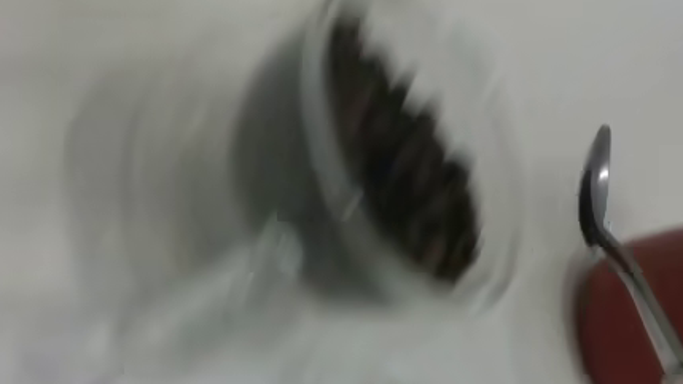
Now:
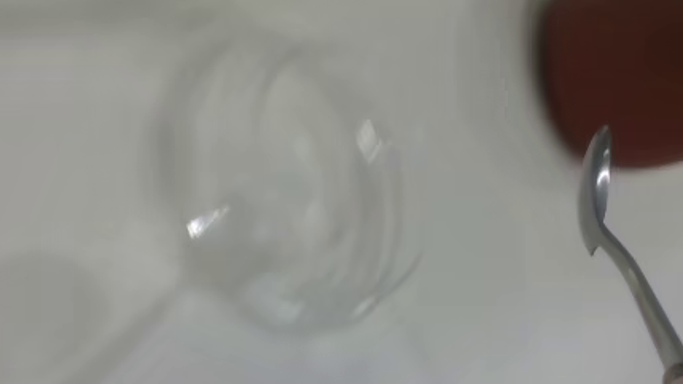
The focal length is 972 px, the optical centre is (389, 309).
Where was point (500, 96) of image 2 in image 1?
[547, 366]
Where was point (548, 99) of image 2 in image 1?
[590, 361]
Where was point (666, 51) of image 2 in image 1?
out of view
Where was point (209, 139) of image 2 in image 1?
out of view
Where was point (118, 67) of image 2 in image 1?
out of view
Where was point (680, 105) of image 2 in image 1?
out of view
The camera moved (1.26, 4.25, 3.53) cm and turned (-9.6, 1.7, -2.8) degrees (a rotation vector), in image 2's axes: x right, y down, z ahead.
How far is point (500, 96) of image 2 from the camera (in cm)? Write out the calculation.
Match in image 1: (547, 366)
Lens distortion: small
Without the rotation = (547, 366) rotated by (9.6, -1.7, 2.8) degrees = (519, 210)
Parallax in y = 210 - 96 = 114 px
Pixels from centre = 210 - 309 = -99 px
Depth = (focal length × move down - pixels from centre × move ahead) / parallax = (972 × 4.25 - (-99) × 3.53) / 114 = (4131 - (-349.47)) / 114 = 4480.47 / 114 = 39.3 cm
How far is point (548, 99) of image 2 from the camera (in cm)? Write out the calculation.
Match in image 1: (590, 361)
Lens distortion: small
Without the rotation = (590, 361) rotated by (9.6, -1.7, 2.8) degrees = (562, 207)
Parallax in y = 207 - 99 = 108 px
Pixels from centre = 207 - 309 = -102 px
Depth = (focal length × move down - pixels from centre × move ahead) / parallax = (972 × 4.25 - (-102) × 3.53) / 108 = (4131 - (-360.06)) / 108 = 4491.06 / 108 = 41.6 cm
